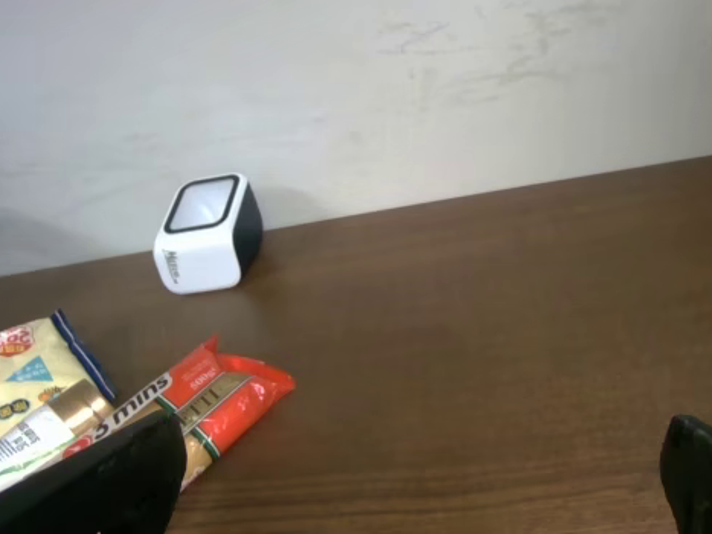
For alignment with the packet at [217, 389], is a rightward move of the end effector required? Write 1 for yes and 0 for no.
0
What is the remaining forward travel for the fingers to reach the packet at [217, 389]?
It's 19.1 cm.
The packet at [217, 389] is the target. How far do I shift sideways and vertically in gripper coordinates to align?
Move the gripper 13.8 cm to the left and 14.7 cm down.
